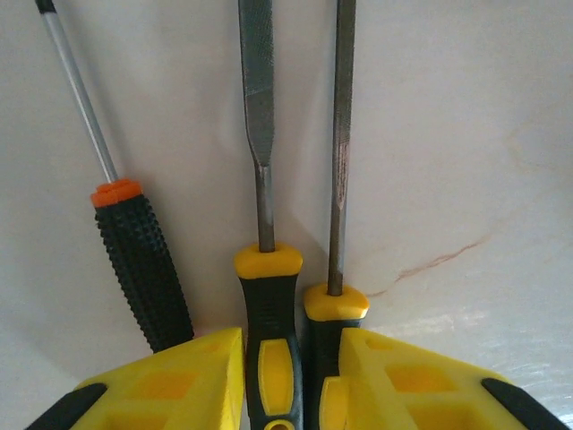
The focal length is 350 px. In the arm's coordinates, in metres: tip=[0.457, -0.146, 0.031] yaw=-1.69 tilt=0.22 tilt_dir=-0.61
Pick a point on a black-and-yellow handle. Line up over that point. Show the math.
Black-and-yellow handle: pixel (267, 273)
Going straight down, the gripper lands at: (292, 345)
Gap right in the image ≈ -0.006 m
Gap up in the image ≈ 0.022 m
Image right, in the arm's axes = (cos(yaw), sin(yaw)) = (cos(-1.69), sin(-1.69)) = (-0.119, -0.993)
Image up, in the arm's axes = (-sin(yaw), cos(yaw)) = (0.993, -0.119)
Move = gap right * image right + gap up * image up = -0.006 * (-0.119, -0.993) + 0.022 * (0.993, -0.119) = (0.023, 0.003) m
Goal = tip + move = (0.457, -0.146) + (0.023, 0.003) = (0.480, -0.143) m
Distance to move = sqrt(0.023^2 + 0.003^2) = 0.023 m
Lined up before moving (within 0.02 m)? 0.023 >= 0.02, so no
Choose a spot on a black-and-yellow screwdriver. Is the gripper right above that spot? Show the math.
Black-and-yellow screwdriver: pixel (335, 306)
Going straight down, the gripper lands at: (292, 345)
Gap right in the image ≈ 0.011 m
Gap up in the image ≈ 0.011 m
Image right, in the arm's axes = (cos(yaw), sin(yaw)) = (cos(-1.69), sin(-1.69)) = (-0.119, -0.993)
Image up, in the arm's axes = (-sin(yaw), cos(yaw)) = (0.993, -0.119)
Move = gap right * image right + gap up * image up = 0.011 * (-0.119, -0.993) + 0.011 * (0.993, -0.119) = (0.010, -0.012) m
Goal = tip + move = (0.457, -0.146) + (0.010, -0.012) = (0.467, -0.158) m
Distance to move = sqrt(0.010^2 + (-0.012)^2) = 0.016 m
Lined up (within 0.02 m)? 0.016 < 0.02, so yes
